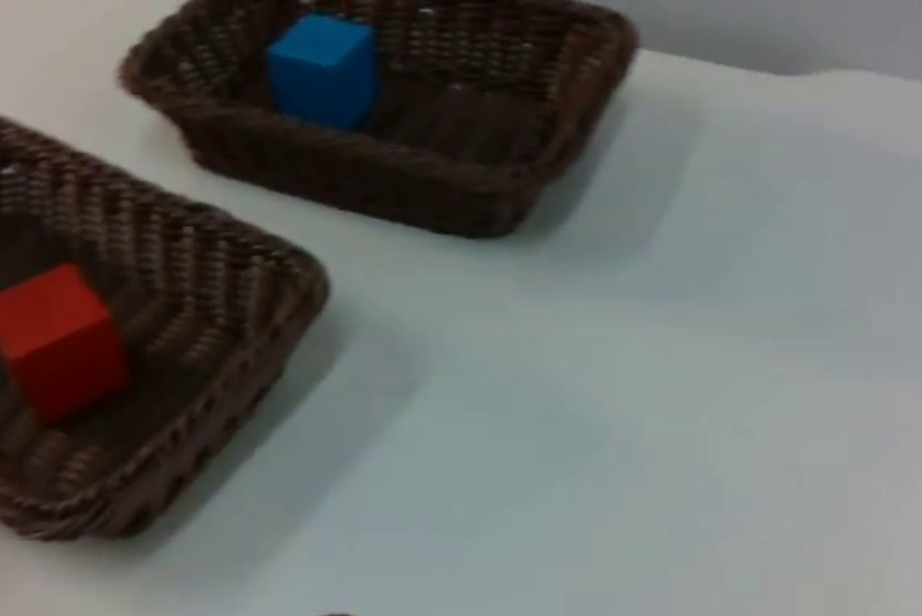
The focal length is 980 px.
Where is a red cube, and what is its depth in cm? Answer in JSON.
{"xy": [52, 328], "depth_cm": 47.0}
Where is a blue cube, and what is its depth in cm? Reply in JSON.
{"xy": [323, 76], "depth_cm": 60.7}
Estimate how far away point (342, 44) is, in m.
0.614
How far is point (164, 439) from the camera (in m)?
0.420
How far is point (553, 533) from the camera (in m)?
0.456
